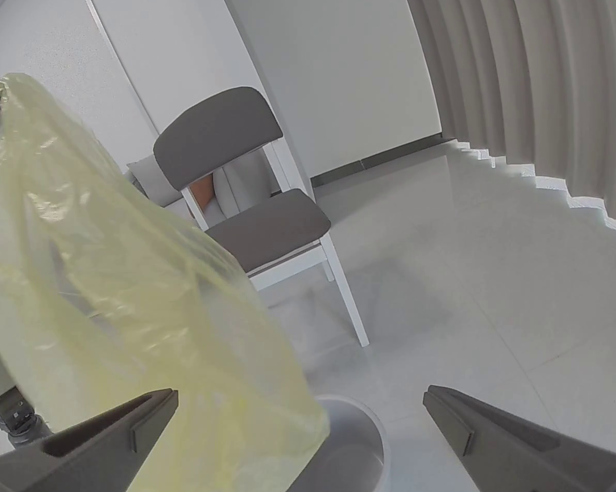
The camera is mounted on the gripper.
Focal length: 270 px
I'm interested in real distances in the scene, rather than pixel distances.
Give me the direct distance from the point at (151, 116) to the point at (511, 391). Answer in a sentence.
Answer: My estimate is 2.48 m.
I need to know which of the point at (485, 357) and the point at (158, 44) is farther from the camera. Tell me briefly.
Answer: Looks like the point at (158, 44).
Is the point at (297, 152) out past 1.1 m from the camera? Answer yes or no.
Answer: yes
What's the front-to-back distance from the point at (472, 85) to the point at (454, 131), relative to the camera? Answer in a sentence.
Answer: Depth difference is 0.46 m.
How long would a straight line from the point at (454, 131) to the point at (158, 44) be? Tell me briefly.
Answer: roughly 2.26 m
